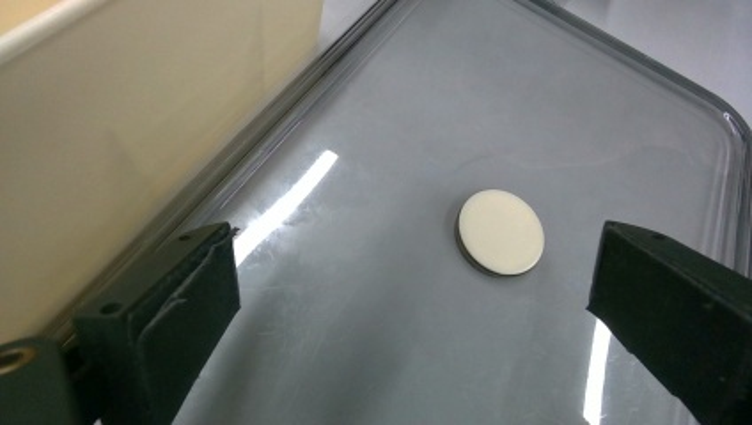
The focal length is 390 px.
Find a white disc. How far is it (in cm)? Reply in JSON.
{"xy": [499, 227], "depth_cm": 15.0}
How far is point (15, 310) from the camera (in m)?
0.10
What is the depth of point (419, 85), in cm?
17.7
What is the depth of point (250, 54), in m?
0.13
